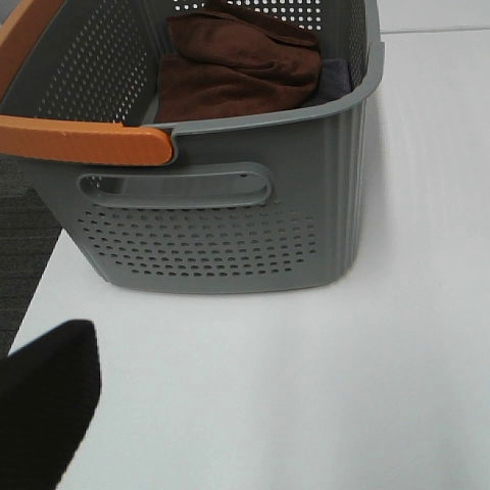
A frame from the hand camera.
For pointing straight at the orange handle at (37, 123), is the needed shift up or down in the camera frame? up
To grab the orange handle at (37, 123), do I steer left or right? left
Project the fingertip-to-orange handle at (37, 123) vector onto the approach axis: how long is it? ~0.182 m
